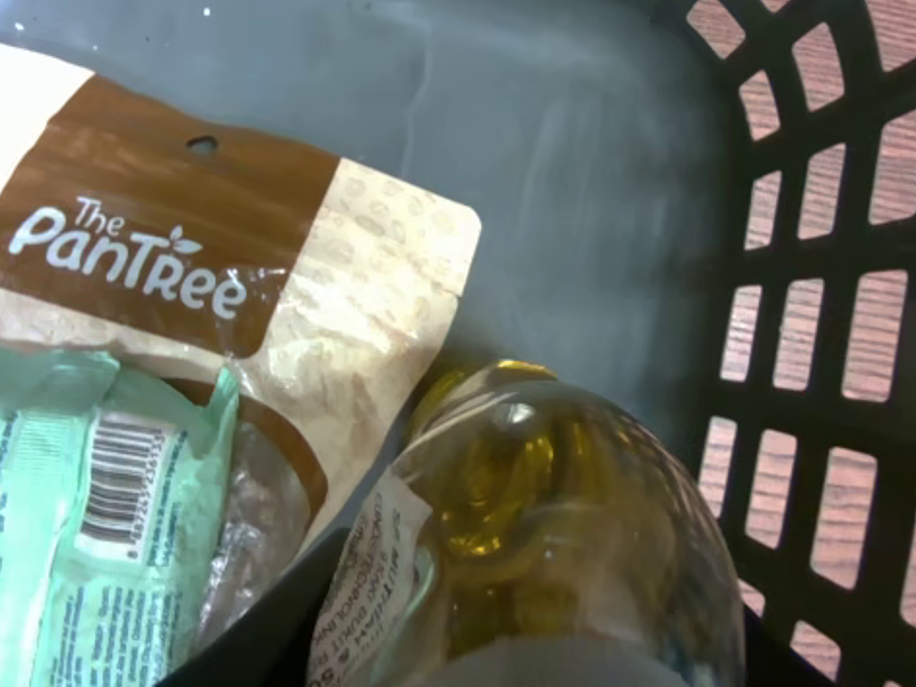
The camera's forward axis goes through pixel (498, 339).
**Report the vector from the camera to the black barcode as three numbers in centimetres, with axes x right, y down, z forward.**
[-7.7, 2.2, 13.0]

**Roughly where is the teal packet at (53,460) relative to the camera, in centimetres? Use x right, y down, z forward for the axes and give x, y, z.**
[-9.0, 2.5, 12.7]

